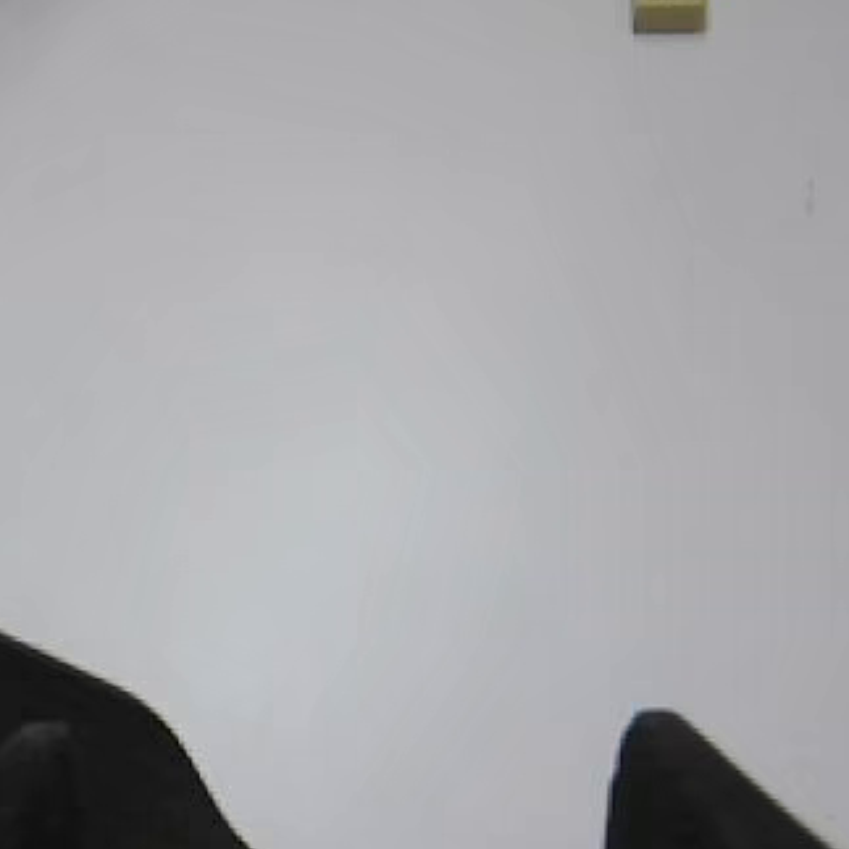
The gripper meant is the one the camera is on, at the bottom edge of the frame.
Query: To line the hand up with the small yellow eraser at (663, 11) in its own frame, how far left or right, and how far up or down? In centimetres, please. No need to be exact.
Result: 10 cm right and 6 cm up.
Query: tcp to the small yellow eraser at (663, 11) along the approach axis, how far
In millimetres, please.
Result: Approximately 321 mm.
